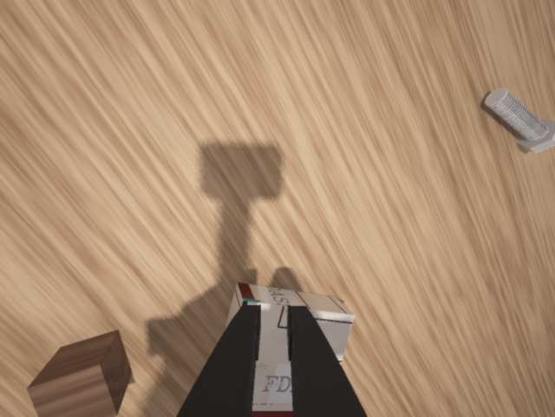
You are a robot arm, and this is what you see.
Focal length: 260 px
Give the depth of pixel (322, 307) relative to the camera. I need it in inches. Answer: 6.8 inches.
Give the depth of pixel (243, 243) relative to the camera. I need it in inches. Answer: 7.0 inches.
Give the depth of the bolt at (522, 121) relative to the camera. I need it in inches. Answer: 8.3 inches.
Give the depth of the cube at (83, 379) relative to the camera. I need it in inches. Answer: 5.1 inches.
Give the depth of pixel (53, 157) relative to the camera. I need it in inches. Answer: 5.6 inches.
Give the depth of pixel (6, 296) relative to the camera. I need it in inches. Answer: 5.6 inches.
